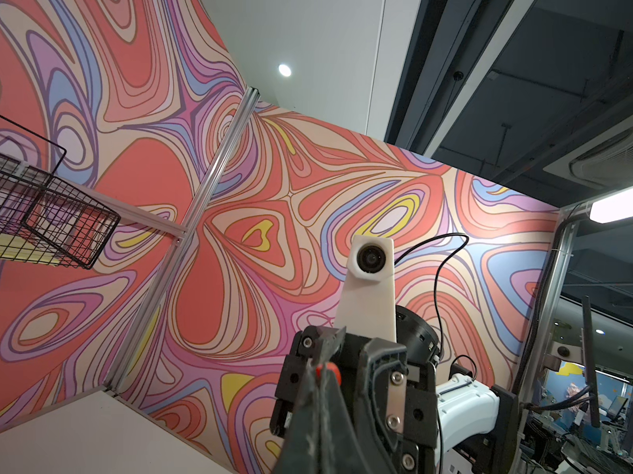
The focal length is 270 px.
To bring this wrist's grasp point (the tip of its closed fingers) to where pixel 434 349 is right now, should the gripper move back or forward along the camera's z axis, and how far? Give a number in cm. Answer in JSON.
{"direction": "forward", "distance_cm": 17.6}

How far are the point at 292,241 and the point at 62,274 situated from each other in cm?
52.9

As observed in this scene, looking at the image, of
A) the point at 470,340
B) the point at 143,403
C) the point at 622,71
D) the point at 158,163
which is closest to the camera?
the point at 158,163

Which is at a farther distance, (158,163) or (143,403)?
(143,403)

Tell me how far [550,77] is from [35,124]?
130.16 inches

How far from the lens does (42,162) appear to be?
45.1cm

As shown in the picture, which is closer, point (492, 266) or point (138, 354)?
point (492, 266)

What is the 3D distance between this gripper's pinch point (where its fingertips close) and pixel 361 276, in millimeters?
126

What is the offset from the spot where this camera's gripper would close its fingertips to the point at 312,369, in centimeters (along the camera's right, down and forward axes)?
(-0.1, 0.0, 1.1)

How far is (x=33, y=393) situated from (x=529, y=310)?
3.953 ft

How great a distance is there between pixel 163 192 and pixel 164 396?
55.0 centimetres

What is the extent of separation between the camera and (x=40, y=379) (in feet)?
1.909

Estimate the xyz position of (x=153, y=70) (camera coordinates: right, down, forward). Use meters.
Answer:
(-0.364, -0.348, 0.585)

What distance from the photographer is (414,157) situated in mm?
814

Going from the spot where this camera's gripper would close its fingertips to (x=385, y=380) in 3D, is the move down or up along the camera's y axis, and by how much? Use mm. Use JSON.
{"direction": "down", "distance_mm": 34}

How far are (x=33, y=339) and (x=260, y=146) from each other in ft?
2.305

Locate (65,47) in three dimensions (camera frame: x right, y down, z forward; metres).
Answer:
(-0.415, -0.294, 0.433)

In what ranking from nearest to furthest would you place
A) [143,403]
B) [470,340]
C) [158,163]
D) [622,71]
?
[158,163]
[470,340]
[143,403]
[622,71]

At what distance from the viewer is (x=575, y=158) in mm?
2145

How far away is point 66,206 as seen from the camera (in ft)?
1.626

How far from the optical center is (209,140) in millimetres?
827

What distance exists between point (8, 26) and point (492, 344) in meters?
1.116

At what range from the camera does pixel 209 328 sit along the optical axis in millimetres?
796

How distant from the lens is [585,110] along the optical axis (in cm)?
232.4

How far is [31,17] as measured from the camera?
385 mm

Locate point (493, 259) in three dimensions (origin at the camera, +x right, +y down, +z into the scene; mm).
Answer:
(498, 58, 751)

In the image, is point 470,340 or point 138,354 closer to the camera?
point 470,340
